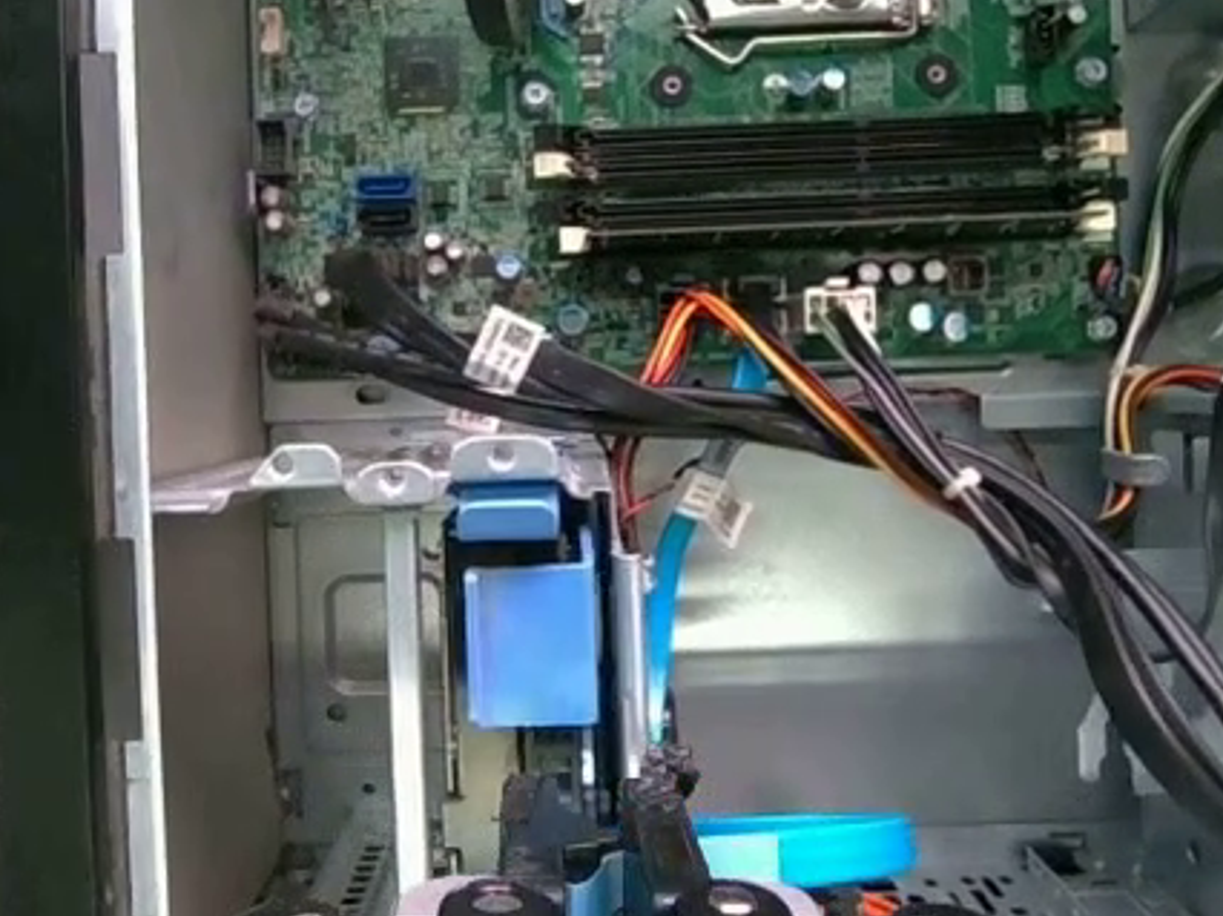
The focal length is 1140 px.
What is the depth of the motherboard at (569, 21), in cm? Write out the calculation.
Physical span: about 24.5 cm
Opposite edges: (256, 21), (1112, 21)
Span in the image = 1112 - 256 = 856 px
Depth = focal length * physical span / span in the image = 1140 * 24.5 / 856 = 32.6 cm
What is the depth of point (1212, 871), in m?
0.29
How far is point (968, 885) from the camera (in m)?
0.32
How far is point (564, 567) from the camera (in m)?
0.19
